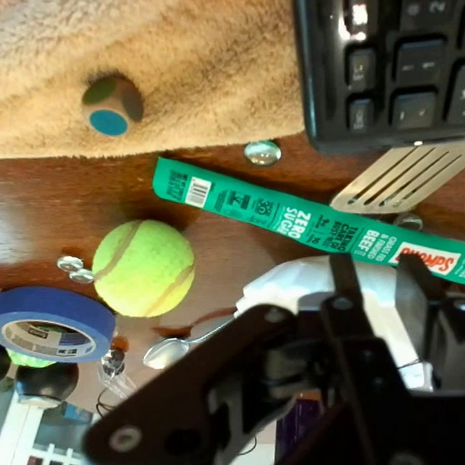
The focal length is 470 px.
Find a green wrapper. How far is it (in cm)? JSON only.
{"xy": [334, 226], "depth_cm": 28.8}
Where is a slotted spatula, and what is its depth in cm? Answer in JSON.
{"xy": [410, 178], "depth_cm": 24.2}
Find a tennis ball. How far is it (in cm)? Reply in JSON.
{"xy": [143, 268], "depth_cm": 28.3}
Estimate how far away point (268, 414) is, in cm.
11.9
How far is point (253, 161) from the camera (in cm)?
25.7
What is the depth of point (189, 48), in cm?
19.7
